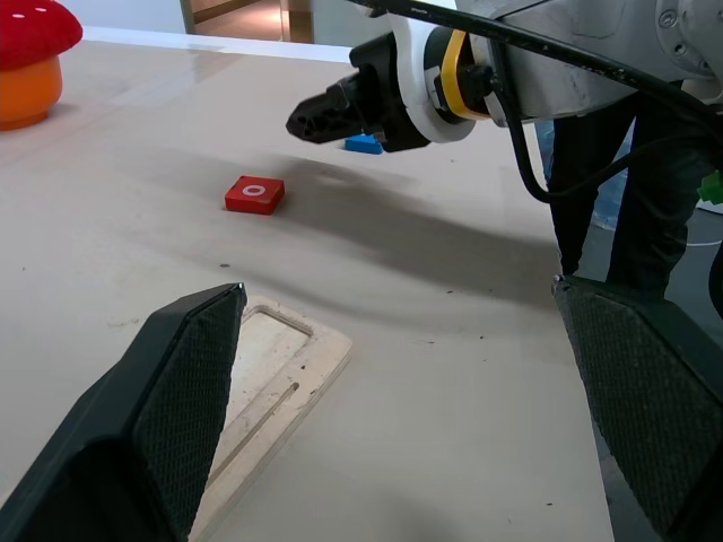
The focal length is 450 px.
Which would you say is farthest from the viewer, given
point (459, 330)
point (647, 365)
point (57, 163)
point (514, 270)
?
point (57, 163)

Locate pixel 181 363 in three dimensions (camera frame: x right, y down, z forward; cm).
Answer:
(-2.9, 1.4, 6.9)

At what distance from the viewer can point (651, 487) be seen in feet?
0.227

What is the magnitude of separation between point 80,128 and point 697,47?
1.440 feet

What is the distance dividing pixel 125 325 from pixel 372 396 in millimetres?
119

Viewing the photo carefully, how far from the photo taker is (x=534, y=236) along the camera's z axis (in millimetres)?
274

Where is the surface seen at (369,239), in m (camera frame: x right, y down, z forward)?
(0.004, -0.019, 0.264)

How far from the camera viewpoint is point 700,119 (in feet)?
0.609

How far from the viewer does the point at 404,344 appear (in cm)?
20.0

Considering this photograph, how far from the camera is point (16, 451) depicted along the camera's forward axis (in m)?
0.154

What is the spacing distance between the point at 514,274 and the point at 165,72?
48.7cm

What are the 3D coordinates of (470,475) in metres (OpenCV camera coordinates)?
(0.037, 0.071, 0.153)

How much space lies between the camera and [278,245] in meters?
0.258

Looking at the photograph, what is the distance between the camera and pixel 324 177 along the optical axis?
1.068ft

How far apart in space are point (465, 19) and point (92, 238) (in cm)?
23.0

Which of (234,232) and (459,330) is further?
(234,232)

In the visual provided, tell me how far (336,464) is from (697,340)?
4.76 inches

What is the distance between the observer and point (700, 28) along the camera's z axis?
0.559ft

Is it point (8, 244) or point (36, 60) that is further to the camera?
point (36, 60)

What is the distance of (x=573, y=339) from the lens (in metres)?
0.096

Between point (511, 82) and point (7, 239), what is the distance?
0.948 feet

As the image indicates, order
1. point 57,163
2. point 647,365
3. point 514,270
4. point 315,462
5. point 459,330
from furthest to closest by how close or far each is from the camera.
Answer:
point 57,163 → point 514,270 → point 459,330 → point 315,462 → point 647,365

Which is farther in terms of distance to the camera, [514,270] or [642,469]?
[514,270]
